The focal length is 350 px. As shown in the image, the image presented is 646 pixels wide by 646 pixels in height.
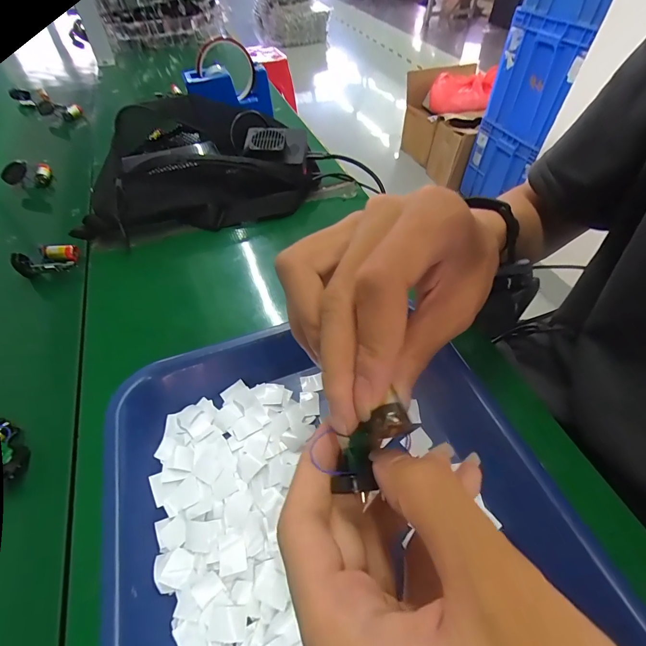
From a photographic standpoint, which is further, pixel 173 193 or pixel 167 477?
pixel 173 193

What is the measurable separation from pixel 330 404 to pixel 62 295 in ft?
1.281

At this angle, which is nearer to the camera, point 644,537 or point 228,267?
point 644,537

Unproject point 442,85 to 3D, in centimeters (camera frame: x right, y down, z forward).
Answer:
(66.1, -131.2, 192.0)

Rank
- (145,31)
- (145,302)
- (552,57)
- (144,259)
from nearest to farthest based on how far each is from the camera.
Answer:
1. (145,302)
2. (144,259)
3. (145,31)
4. (552,57)

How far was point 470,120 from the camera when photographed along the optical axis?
5.599 ft

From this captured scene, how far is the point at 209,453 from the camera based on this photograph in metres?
0.243

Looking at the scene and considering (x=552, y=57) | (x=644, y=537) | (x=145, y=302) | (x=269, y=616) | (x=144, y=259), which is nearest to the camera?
(x=269, y=616)

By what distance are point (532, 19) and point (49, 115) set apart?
157.8 centimetres

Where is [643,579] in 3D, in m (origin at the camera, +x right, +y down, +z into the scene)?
(0.186, 0.149, 0.202)

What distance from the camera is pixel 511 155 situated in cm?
147.5

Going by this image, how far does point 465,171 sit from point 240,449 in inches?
75.82

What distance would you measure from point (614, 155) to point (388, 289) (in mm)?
244

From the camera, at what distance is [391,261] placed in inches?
4.69

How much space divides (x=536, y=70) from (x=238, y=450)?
1.651 meters

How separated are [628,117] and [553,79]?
4.460ft

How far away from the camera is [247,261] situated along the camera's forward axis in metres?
0.378

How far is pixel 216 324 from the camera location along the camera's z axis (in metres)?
0.336

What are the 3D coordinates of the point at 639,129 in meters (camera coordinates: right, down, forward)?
(0.204, -0.125, 0.224)

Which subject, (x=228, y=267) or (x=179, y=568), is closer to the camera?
(x=179, y=568)

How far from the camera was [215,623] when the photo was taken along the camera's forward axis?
0.186m

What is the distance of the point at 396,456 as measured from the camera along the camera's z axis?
0.410 ft

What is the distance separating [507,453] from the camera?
0.723ft
